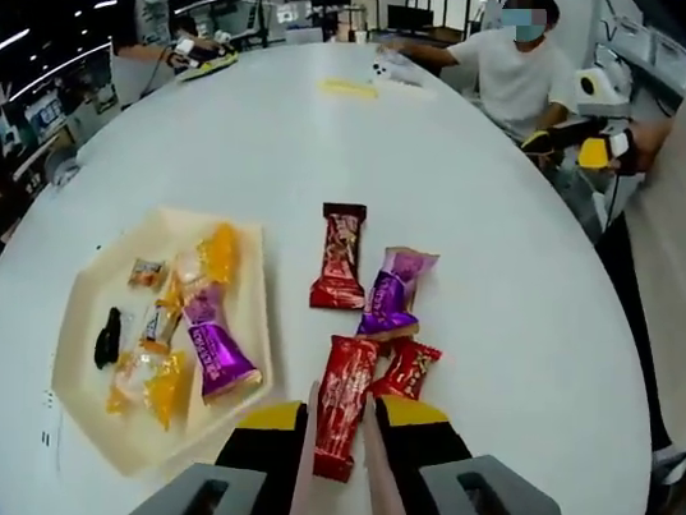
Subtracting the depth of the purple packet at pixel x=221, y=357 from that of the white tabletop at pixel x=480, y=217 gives 108 millimetres.
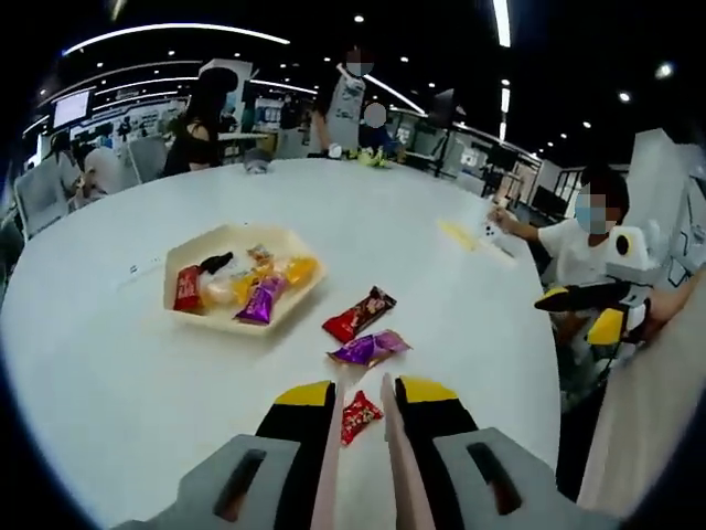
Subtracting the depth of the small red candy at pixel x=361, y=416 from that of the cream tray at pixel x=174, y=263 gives 71 millimetres.
